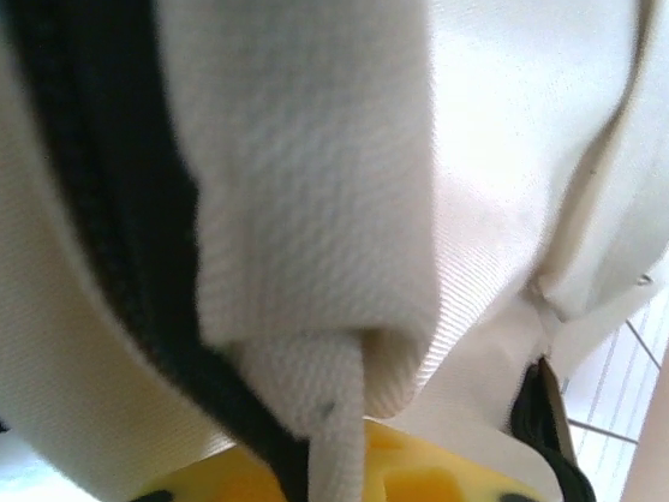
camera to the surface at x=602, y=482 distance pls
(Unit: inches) ~19.1 inches
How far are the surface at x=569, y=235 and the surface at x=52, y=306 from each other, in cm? ~17.7 centimetres
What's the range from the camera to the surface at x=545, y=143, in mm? ~153 millimetres
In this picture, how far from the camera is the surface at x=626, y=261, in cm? ~21.3 centimetres
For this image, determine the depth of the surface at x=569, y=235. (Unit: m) ~0.186 metres
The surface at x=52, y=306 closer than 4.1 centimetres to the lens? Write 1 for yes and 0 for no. 0
